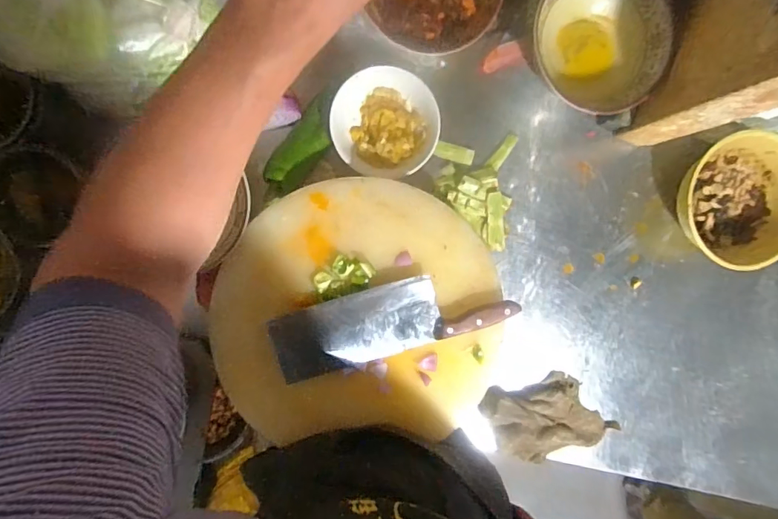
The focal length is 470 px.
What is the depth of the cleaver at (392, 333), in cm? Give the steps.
Edges: (281, 373), (515, 301)
Real span ≈ 33.4 cm
Span in the image = √((515 − 281)² + (373 − 301)²) = 245 px
Distance = focal length × real span / span in the image = 470 × 33.4 / 245 = 64.1 cm
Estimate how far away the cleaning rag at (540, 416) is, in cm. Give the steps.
Edges: (503, 453), (615, 420)
Real span ≈ 18.9 cm
Span in the image = √((615 − 503)² + (453 − 420)²) = 117 px
Distance = focal length × real span / span in the image = 470 × 18.9 / 117 = 75.9 cm
